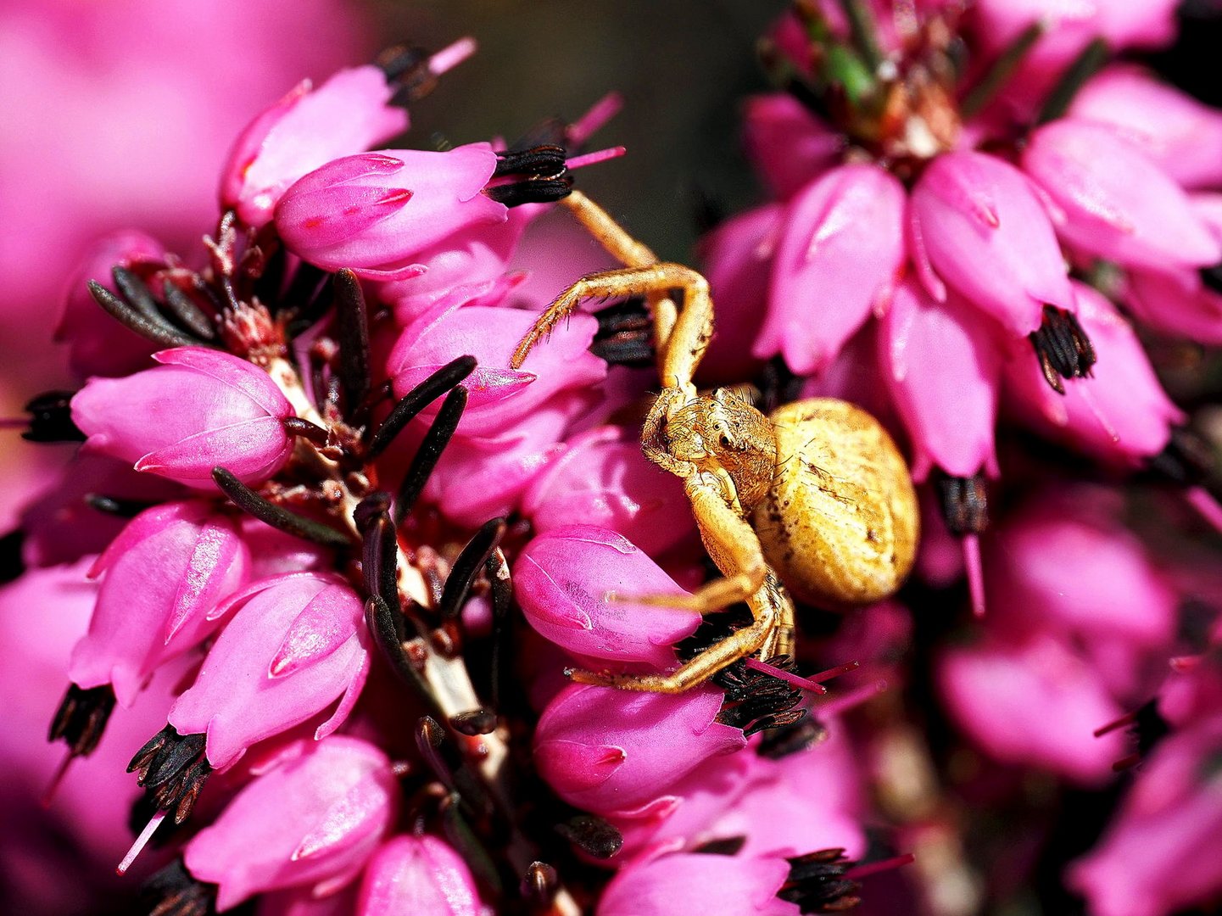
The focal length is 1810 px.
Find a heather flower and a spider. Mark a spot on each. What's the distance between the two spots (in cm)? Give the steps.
Heather flower: pixel (190, 417), depth ≈ 4.2 cm
Spider: pixel (750, 473), depth ≈ 4.9 cm
Gap across the image ≈ 1.4 cm
Depth gap = 4.9 − 4.2 = 0.7 cm
Total distance = √(gap across the image² + depth gap²) = √(1.4² + 0.7²) = 1.6 cm
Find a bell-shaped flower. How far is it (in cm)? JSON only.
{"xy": [387, 207], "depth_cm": 4.4}
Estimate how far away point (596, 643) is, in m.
0.04
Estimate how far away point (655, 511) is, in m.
0.05
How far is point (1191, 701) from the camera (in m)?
0.05
